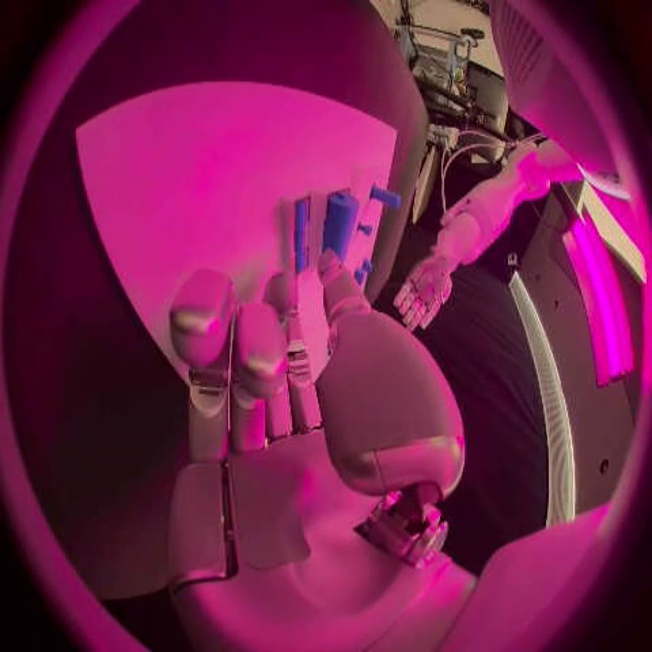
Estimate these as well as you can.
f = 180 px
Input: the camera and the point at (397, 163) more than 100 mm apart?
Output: Yes
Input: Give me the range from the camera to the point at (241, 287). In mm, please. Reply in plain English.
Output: Approximately 125 mm.
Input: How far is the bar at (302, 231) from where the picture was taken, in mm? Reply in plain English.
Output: It's roughly 140 mm from the lens.
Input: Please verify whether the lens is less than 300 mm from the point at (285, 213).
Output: Yes
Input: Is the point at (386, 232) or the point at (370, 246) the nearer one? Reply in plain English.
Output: It's the point at (370, 246).
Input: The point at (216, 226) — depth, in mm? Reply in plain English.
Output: Roughly 90 mm.
